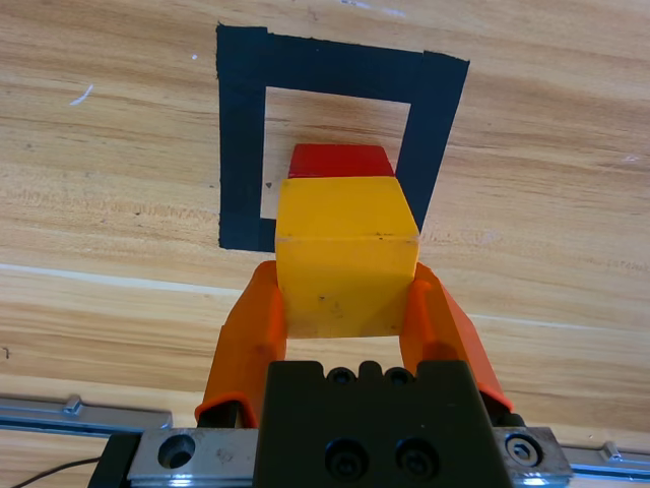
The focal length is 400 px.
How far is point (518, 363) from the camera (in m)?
0.252
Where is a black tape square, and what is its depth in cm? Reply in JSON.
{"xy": [241, 142], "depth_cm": 18.0}
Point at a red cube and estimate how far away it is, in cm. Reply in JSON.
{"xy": [340, 162], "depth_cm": 16.0}
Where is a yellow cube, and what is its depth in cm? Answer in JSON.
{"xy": [345, 255], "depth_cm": 11.8}
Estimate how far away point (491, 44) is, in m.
0.158
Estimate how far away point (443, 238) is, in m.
0.205
